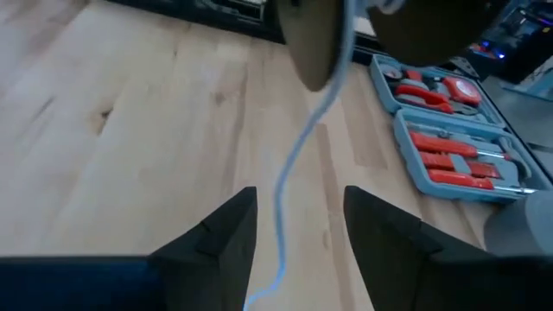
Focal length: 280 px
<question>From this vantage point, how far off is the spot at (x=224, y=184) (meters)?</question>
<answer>0.261 meters or so.</answer>
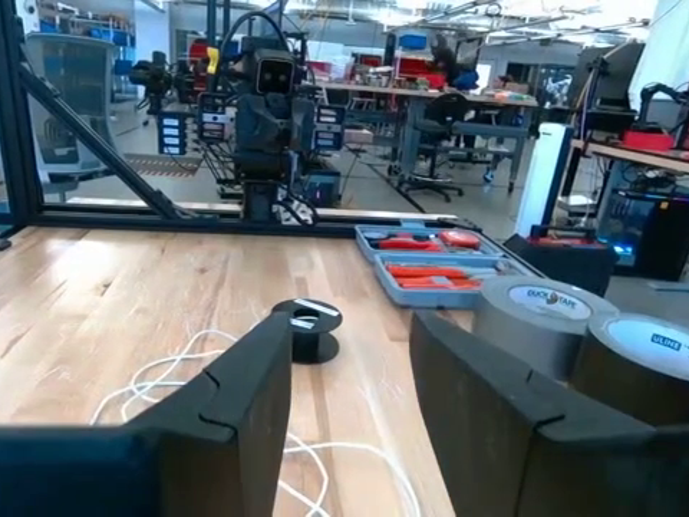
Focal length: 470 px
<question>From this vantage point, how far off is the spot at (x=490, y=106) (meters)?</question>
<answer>4.881 meters or so.</answer>
